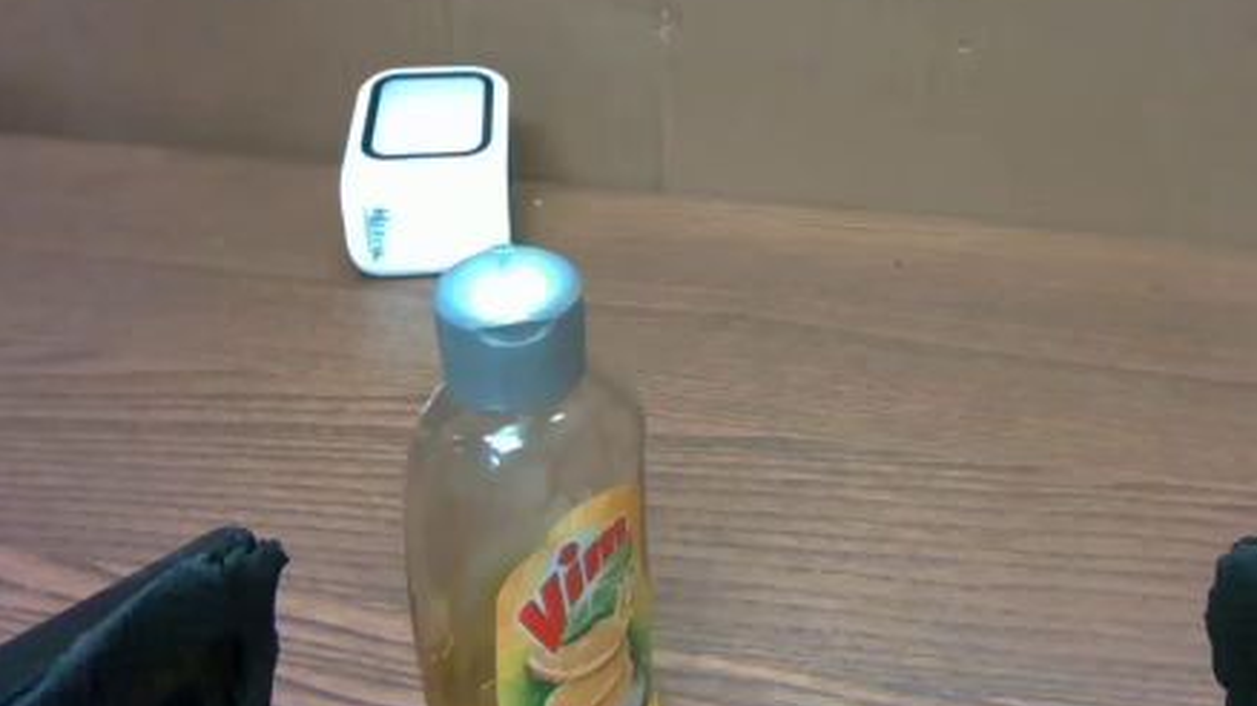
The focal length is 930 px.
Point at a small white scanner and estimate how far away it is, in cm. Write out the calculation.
Location: (426, 139)
Edge pixels: (342, 170), (506, 170)
Span in the image = 506 - 342 = 164 px
True span: about 8.8 cm
Distance = focal length * true span / span in the image = 930 * 8.8 / 164 = 49.9 cm
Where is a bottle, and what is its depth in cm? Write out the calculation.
Location: (523, 472)
Edge pixels: (406, 511), (644, 500)
Span in the image = sqrt((644 - 406)^2 + (511 - 500)^2) = 238 px
True span: about 5.3 cm
Distance = focal length * true span / span in the image = 930 * 5.3 / 238 = 20.7 cm
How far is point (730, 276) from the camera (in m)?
0.541
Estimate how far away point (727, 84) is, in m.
0.616
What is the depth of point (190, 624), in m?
0.081
